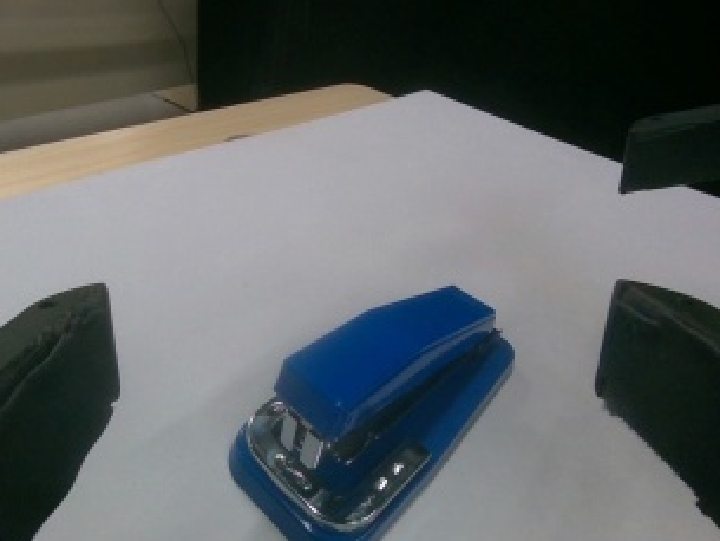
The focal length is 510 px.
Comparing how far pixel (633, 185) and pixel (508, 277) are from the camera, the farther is pixel (508, 277).
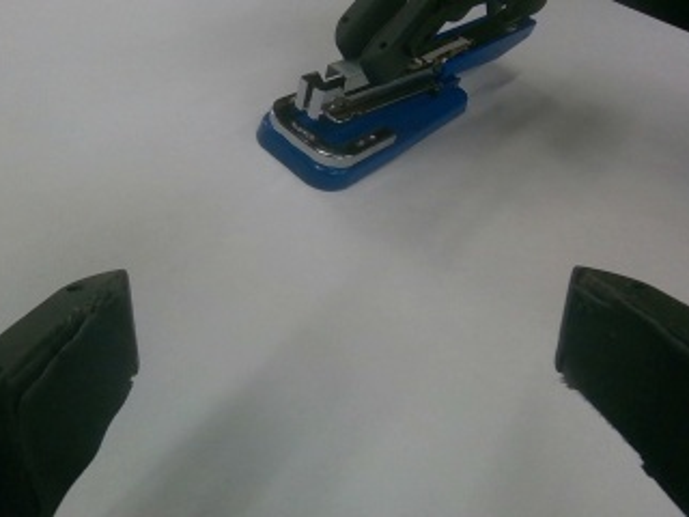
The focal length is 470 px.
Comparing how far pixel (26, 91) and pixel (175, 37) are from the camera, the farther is pixel (175, 37).
